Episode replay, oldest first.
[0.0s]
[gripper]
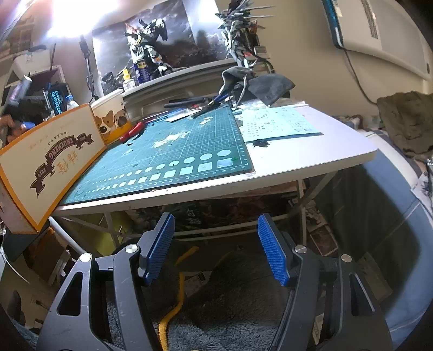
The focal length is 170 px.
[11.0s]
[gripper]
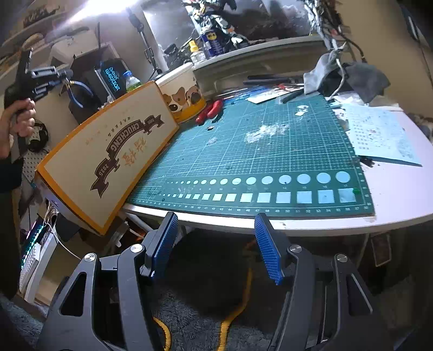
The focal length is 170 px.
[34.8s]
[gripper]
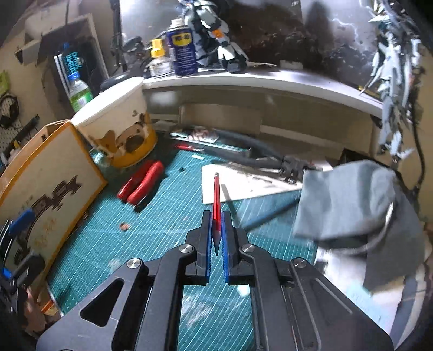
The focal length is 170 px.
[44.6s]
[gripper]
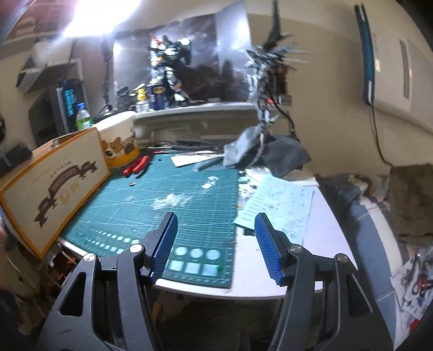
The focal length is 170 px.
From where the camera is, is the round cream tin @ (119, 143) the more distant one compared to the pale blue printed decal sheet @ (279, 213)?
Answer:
Yes.
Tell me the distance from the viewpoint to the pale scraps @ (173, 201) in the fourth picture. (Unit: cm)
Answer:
~31.0 centimetres.
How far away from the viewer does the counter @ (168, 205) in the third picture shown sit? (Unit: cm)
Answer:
~23.6 centimetres.
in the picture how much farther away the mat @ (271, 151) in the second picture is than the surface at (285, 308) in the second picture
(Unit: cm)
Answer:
~17.0 centimetres.
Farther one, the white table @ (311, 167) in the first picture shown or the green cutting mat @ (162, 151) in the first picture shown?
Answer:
The green cutting mat.
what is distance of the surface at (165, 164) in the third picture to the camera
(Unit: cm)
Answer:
~30.4 centimetres.
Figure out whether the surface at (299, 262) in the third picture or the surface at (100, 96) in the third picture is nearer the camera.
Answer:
The surface at (299, 262) in the third picture.
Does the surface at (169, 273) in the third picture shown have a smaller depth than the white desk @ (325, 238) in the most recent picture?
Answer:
Yes.
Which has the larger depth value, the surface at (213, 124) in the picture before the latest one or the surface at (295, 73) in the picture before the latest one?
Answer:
The surface at (213, 124) in the picture before the latest one.
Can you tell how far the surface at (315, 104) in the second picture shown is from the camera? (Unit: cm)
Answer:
~26.3 centimetres.
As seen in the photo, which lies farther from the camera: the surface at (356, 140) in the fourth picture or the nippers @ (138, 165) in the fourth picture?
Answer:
The surface at (356, 140) in the fourth picture.
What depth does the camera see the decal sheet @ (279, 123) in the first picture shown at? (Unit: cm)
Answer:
~24.8 centimetres.
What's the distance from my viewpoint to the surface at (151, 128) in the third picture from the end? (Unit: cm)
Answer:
~33.7 centimetres.
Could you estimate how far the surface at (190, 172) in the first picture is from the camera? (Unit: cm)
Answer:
~18.3 centimetres.
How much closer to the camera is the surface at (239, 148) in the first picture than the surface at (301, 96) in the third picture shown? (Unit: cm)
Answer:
6.1 centimetres.
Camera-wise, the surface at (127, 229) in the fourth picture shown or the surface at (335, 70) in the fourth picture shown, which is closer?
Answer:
The surface at (127, 229) in the fourth picture shown.
